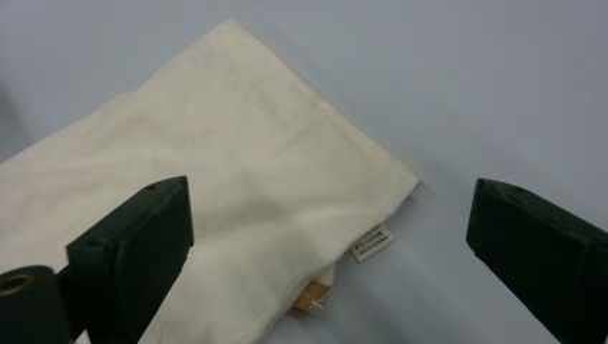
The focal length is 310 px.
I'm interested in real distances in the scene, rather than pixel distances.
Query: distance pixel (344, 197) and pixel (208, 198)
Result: Approximately 0.069m.
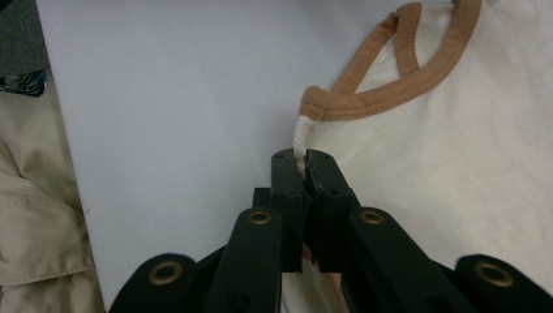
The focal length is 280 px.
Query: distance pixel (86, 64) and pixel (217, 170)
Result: Approximately 0.086m.
